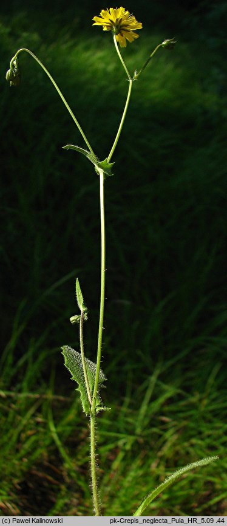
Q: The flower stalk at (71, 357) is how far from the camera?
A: About 10.7 in.
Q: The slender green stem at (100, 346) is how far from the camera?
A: About 9.6 in.
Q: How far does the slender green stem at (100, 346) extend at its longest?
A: About 4.2 in.
